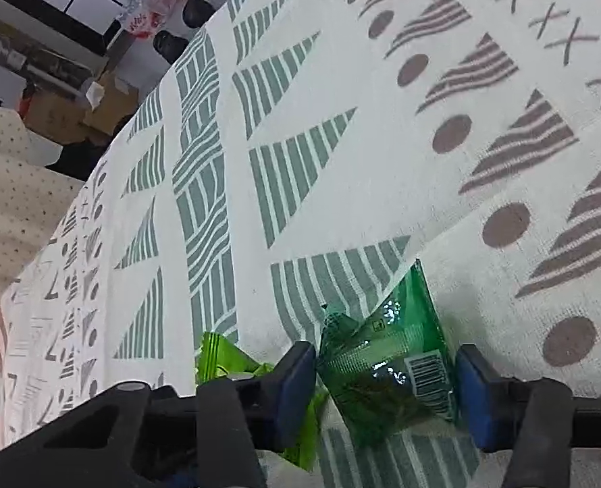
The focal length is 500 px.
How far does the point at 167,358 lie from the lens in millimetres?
286

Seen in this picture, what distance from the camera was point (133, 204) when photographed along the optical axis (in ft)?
1.36

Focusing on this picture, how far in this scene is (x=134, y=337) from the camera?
329 mm

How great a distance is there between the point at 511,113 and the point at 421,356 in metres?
0.10

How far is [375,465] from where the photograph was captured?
15.8 centimetres

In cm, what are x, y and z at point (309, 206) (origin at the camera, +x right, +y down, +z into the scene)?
(0.4, -1.7, 23.0)

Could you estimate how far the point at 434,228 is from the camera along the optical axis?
17.4 cm

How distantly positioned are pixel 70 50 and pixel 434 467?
11.109ft

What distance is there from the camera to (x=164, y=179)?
0.38 m

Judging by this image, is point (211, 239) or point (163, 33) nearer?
point (211, 239)

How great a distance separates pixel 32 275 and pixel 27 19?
2.79 meters

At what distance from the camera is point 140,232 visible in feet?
1.25

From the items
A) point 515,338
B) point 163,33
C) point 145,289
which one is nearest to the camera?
point 515,338

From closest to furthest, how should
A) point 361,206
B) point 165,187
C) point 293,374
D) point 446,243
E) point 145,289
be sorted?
point 293,374 < point 446,243 < point 361,206 < point 145,289 < point 165,187

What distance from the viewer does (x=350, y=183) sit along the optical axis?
0.705ft

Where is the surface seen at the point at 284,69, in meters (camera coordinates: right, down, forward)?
(-0.012, -0.105, 0.293)

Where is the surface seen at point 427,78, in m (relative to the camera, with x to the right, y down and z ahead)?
(0.052, -0.070, 0.200)

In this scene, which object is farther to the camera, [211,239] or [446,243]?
[211,239]

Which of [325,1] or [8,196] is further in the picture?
[8,196]

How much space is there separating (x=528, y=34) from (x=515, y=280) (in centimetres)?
9.8

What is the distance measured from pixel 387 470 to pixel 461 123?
128 mm

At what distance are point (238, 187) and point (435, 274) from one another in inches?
5.89

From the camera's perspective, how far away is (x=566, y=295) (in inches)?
5.12
